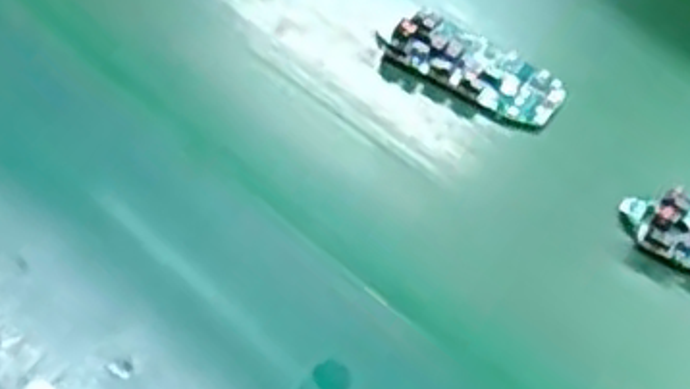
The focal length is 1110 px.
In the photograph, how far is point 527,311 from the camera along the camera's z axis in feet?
1.615

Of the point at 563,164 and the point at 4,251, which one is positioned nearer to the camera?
the point at 4,251

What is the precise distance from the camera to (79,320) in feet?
1.408

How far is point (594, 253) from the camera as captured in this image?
1.705ft

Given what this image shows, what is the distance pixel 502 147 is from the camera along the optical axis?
1.820 ft

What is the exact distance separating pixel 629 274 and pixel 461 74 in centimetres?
13.0

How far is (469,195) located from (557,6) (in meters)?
0.192

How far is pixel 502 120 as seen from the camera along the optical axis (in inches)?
22.34

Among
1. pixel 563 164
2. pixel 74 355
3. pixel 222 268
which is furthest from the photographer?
pixel 563 164

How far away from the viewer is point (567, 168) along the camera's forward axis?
0.551 m

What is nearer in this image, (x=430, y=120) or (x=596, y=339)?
(x=596, y=339)

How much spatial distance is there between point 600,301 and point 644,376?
39 mm

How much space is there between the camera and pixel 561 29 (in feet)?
2.122

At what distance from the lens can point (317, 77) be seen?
1.828 ft

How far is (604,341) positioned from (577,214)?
0.069m

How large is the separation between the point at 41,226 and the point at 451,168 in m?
0.197

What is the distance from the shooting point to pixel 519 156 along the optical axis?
0.552m

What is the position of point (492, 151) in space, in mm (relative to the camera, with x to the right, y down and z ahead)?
(72, -21, 551)

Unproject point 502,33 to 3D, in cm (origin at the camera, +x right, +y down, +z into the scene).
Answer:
(8.6, -8.9, 61.9)

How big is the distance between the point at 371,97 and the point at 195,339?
0.182 metres

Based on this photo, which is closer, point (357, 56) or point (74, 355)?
point (74, 355)

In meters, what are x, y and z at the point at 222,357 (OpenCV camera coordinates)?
(-0.047, 0.063, 0.428)

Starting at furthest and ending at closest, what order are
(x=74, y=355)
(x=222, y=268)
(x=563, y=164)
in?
(x=563, y=164), (x=222, y=268), (x=74, y=355)
